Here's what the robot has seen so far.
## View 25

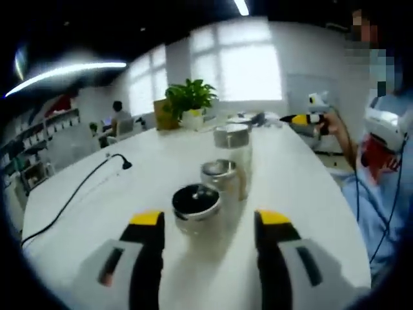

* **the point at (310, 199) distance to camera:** 0.2 m.
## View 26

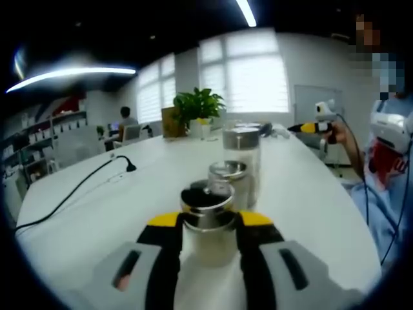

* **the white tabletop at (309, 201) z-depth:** 0.2 m.
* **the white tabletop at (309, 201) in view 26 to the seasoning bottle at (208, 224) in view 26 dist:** 0.2 m.
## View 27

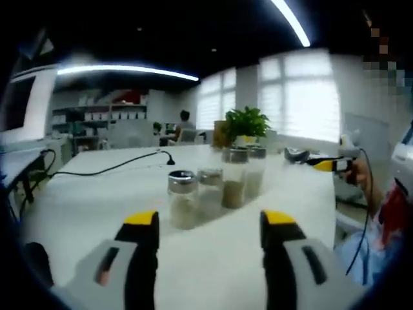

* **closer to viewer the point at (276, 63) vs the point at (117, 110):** The point at (276, 63).
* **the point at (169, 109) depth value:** 5.1 m.
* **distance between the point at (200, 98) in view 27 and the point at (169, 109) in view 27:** 1.6 m.
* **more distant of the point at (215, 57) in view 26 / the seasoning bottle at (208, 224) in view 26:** The point at (215, 57) in view 26.
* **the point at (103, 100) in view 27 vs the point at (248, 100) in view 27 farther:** The point at (103, 100) in view 27.
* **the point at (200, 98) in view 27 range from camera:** 4.2 m.
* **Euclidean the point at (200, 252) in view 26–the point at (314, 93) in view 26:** 2.4 m.
